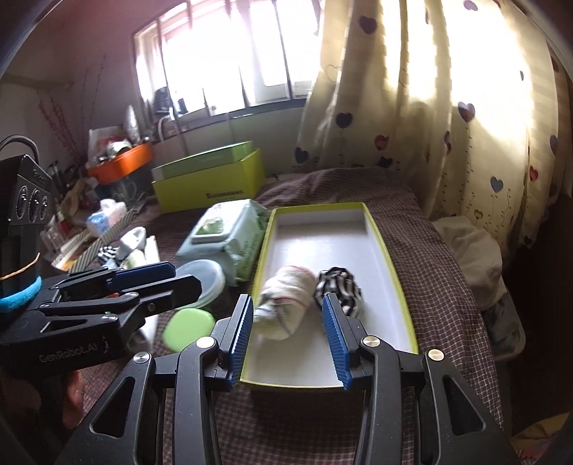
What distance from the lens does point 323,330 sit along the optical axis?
21.7cm

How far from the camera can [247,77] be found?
0.526m

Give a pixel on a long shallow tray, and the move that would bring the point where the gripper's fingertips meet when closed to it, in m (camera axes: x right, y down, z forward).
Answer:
[394, 279], offset (0.117, 0.004, 0.089)

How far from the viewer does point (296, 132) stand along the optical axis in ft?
1.934

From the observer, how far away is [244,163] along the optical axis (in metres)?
0.457

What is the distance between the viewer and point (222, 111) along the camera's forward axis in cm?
60.8

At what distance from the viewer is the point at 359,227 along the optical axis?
0.351 m

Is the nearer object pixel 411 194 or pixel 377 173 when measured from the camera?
pixel 411 194

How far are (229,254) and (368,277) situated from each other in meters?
0.179

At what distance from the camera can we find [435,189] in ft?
1.686

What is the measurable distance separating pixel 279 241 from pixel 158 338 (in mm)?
233

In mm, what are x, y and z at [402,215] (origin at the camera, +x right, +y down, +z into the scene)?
(215, -50, 365)

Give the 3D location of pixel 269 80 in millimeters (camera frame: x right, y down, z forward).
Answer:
(-54, -512, 553)

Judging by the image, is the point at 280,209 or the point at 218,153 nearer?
the point at 280,209

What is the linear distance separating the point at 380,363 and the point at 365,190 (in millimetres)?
434

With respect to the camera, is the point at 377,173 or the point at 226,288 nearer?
the point at 226,288

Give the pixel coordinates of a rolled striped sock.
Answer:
[340, 290]

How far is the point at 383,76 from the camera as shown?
0.380m

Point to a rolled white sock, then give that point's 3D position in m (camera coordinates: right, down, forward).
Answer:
(282, 304), at (-0.003, 0.057, 0.199)

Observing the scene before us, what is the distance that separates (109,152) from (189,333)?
77.8 cm
